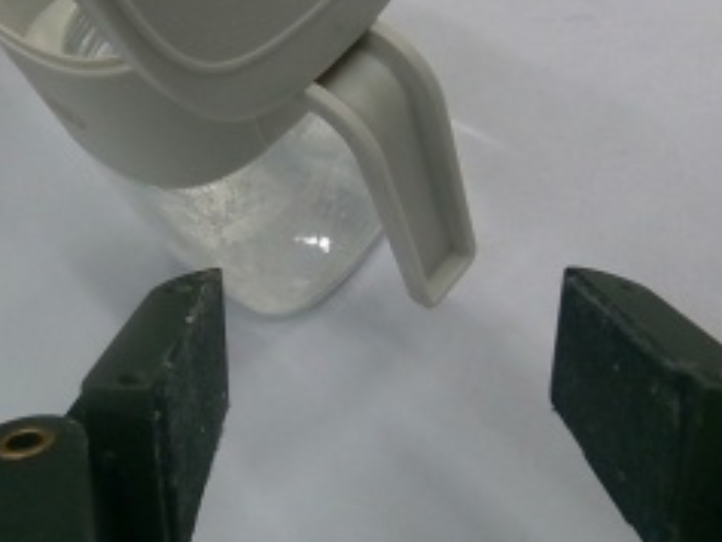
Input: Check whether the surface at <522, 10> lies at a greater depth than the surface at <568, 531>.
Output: yes
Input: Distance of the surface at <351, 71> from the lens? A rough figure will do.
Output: 130 mm
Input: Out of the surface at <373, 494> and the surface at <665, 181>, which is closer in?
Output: the surface at <373, 494>
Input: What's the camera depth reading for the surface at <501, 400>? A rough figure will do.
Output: 178 mm
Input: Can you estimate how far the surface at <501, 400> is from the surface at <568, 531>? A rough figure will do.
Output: 36 mm
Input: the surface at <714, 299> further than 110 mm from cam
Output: yes
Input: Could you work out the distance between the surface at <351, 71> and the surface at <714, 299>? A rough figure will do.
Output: 118 mm
